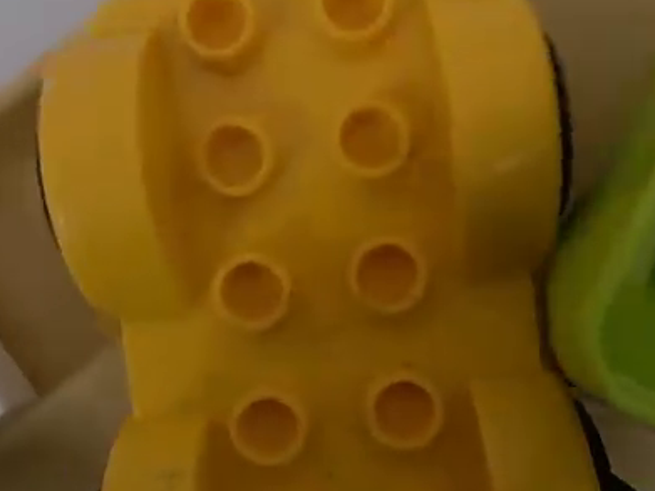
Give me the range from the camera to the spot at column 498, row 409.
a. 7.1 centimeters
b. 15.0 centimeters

a

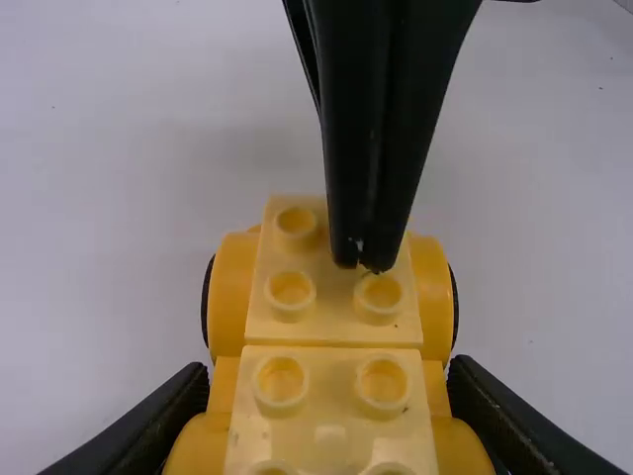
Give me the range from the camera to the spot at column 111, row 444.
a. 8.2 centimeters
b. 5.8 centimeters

b

